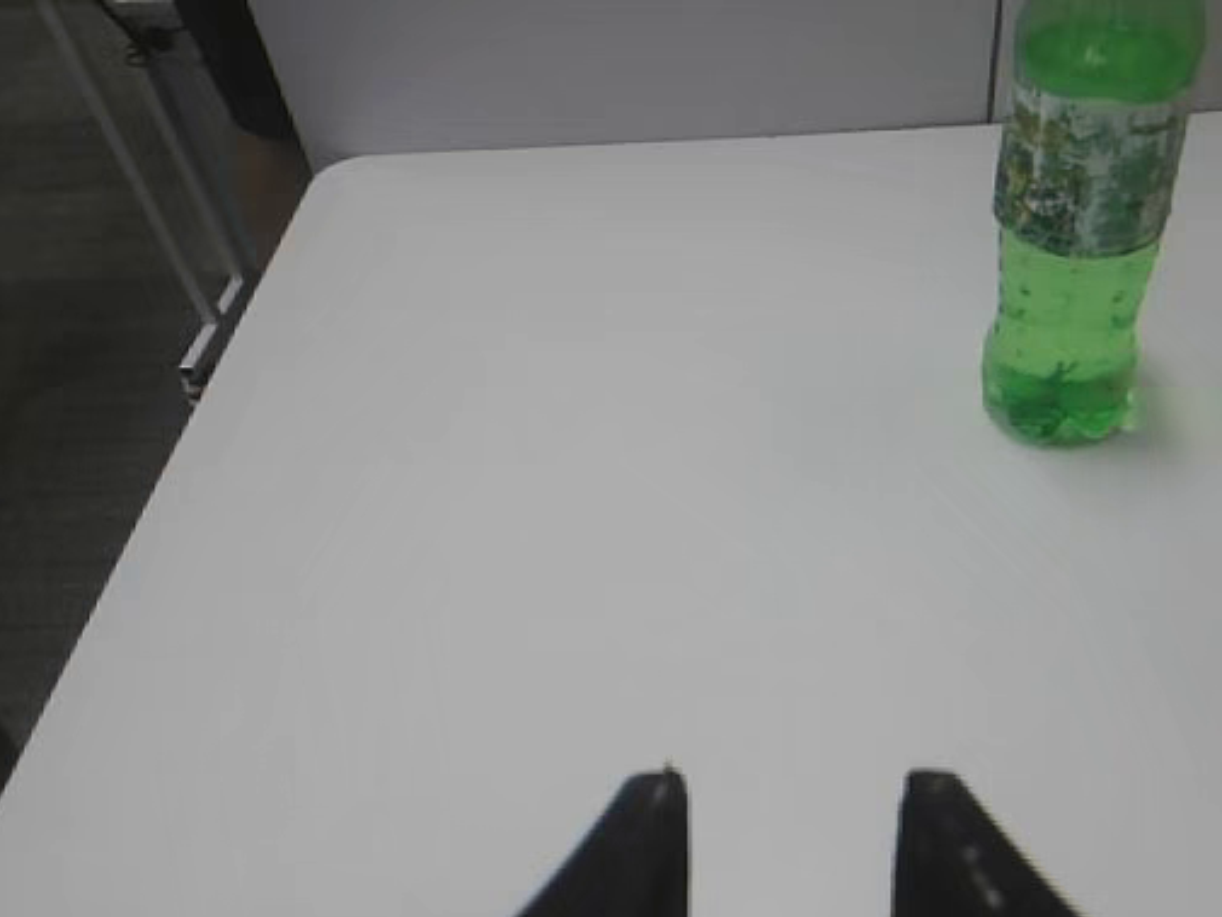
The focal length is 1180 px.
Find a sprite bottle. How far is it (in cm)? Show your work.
Location: (1102, 66)
Edges: (995, 206), (1163, 227)
Size in pixels = √((1163 − 995)² + (227 − 206)²) = 169 px
Actual size ≈ 5.7 cm
Distance = focal length × actual size ÷ size in pixels = 1180 × 5.7 ÷ 169 = 39.8 cm
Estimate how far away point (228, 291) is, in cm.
149.5
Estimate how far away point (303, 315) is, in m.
0.546
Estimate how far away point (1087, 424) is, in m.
0.464
